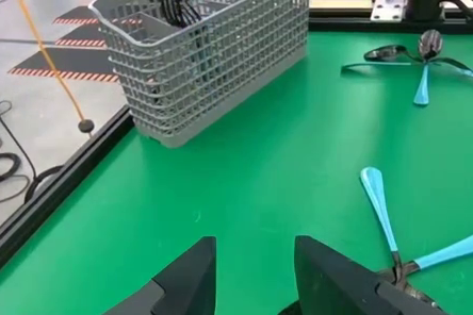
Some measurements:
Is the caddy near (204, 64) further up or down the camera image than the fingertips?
Up.
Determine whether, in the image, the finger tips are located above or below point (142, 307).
Above.
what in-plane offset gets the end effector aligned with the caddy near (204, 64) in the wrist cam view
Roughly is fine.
Left 0.04 m and up 0.06 m.
